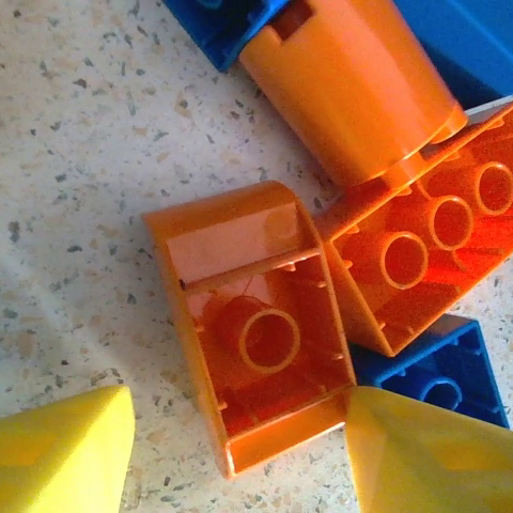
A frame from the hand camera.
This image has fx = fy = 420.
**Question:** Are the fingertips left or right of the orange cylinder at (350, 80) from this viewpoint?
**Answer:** Left

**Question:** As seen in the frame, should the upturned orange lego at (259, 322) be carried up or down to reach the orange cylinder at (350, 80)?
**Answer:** Up

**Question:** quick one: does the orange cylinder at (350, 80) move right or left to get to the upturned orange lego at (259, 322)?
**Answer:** Left

